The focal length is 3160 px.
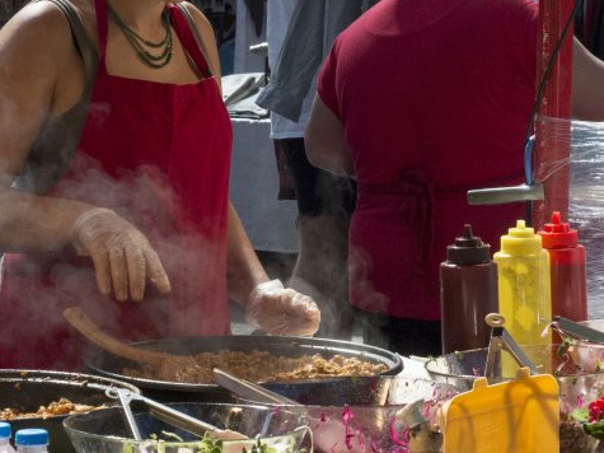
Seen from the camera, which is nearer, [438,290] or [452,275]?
[452,275]

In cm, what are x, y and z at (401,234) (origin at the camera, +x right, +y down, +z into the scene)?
(19, 2, 620)

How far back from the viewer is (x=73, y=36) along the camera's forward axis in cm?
477

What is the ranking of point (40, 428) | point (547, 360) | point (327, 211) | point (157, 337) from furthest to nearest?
point (327, 211) > point (157, 337) > point (547, 360) > point (40, 428)

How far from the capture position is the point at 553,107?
508cm

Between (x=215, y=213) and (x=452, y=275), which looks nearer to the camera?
(x=452, y=275)

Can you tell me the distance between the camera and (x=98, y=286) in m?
4.62

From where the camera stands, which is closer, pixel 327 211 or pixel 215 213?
pixel 215 213

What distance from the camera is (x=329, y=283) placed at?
29.0 ft

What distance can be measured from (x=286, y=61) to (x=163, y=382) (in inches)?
246

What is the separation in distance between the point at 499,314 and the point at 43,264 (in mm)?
1214

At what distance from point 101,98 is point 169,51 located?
30 cm

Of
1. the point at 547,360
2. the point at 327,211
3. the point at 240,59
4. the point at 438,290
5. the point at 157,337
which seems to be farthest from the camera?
the point at 240,59

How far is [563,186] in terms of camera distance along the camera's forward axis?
203 inches

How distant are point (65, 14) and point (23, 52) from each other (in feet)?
0.42

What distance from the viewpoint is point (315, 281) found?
8919mm

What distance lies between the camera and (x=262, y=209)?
11.5 metres

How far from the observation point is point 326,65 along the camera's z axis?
670 centimetres

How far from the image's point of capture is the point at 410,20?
249 inches

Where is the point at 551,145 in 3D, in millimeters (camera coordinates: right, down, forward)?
(401, -130, 5073)

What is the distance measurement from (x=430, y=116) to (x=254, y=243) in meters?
5.36

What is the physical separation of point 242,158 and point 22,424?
8187mm

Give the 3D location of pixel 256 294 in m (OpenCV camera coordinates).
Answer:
(-0.07, 0.11, 4.99)
